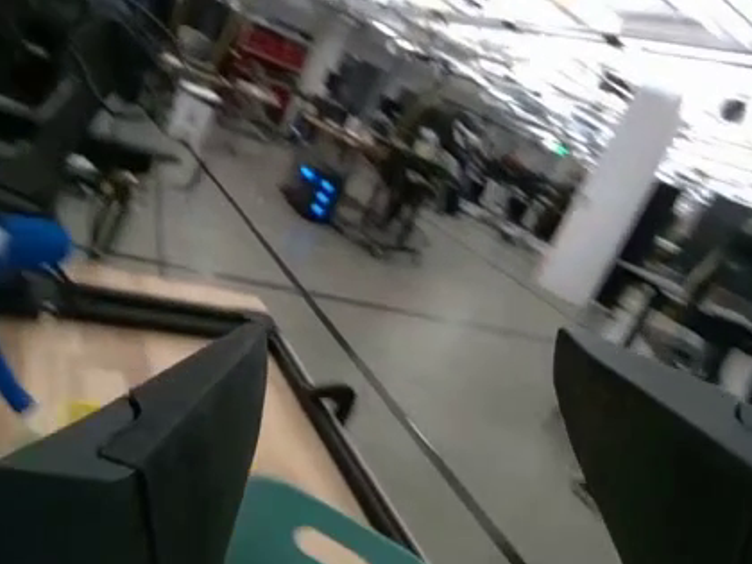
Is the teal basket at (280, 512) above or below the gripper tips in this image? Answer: below
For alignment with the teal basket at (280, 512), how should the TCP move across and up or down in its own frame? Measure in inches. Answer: left: 2.7 inches; down: 10.8 inches
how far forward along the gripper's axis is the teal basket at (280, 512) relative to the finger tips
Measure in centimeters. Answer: about 23.5 centimeters
